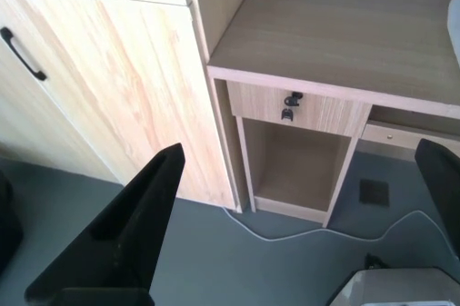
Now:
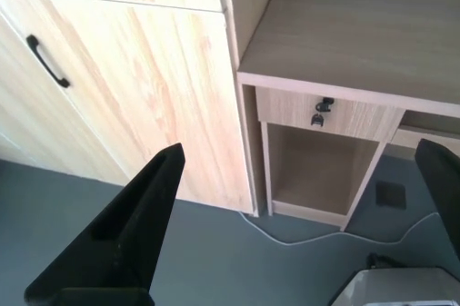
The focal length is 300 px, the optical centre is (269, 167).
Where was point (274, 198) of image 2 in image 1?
[256, 194]
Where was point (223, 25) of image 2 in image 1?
[189, 19]
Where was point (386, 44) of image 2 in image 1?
[356, 41]
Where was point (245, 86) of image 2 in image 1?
[216, 80]
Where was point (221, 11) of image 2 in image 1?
[186, 5]
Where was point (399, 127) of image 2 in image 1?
[368, 122]
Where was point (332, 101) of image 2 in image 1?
[300, 95]
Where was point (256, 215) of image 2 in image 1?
[239, 211]
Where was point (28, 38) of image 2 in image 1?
[2, 30]
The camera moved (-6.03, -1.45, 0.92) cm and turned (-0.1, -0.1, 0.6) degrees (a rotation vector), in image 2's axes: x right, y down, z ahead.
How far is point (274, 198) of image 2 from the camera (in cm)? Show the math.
Match in image 1: (256, 194)
Lens distortion: small
Corrected for the turn = (256, 194) rotated by (0.1, 0.1, -0.6) degrees = (257, 194)
Disparity in x = 257 − 274 = -17 px
Pixels from centre = 257 − 269 = -12 px
Depth = (focal length × move right − pixels from centre × move ahead) ÷ disparity = (300 × (-6.03) − (-12) × 0.92) ÷ (-17) = (-1809 − (-11.04)) ÷ (-17) = -1797.96 ÷ (-17) = 105.8 cm
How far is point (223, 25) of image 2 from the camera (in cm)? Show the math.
Match in image 1: (189, 19)
Lens distortion: small
Corrected for the turn = (189, 19) rotated by (0.1, 0.1, -0.6) degrees = (188, 19)
Disparity in x = 188 − 223 = -35 px
Pixels from centre = 188 − 269 = -81 px
Depth = (focal length × move right − pixels from centre × move ahead) ÷ disparity = (300 × (-6.03) − (-81) × 0.92) ÷ (-35) = (-1809 − (-74.52)) ÷ (-35) = -1734.48 ÷ (-35) = 49.6 cm
